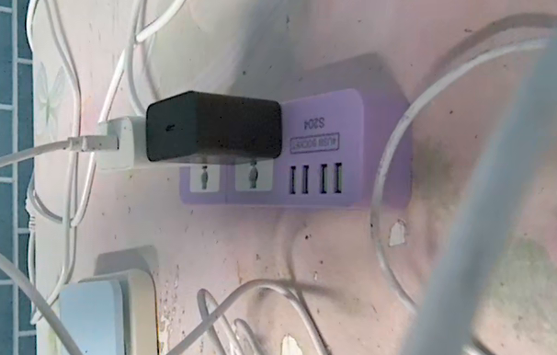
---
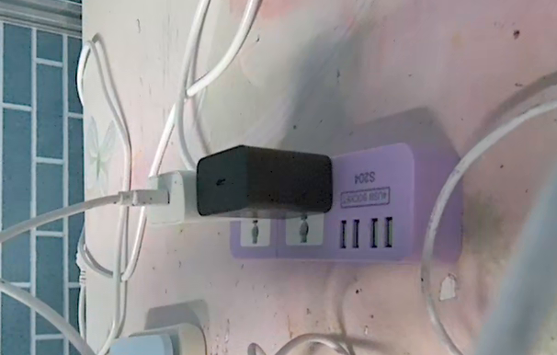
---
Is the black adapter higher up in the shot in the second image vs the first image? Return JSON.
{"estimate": "no"}
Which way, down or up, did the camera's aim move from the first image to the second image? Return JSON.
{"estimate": "up"}
